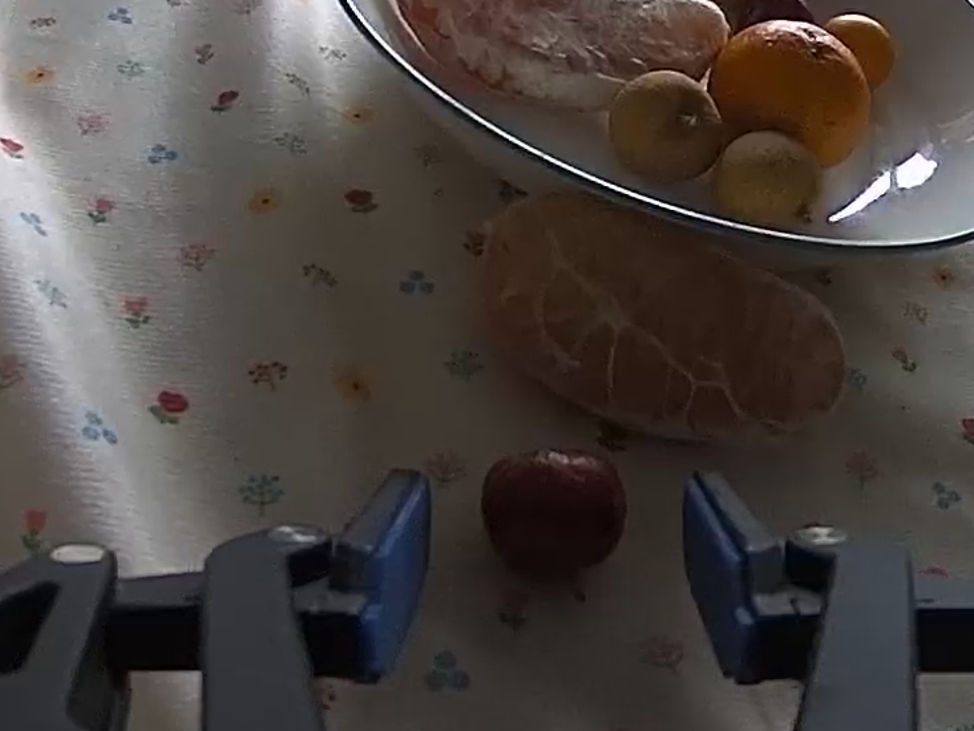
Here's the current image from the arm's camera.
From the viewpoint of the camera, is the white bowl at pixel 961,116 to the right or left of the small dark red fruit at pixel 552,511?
right
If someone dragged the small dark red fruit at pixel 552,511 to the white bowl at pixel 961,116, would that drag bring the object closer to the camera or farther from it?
farther
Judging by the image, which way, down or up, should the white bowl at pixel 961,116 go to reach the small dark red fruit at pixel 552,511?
down
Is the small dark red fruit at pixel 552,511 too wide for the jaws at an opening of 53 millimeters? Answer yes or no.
no
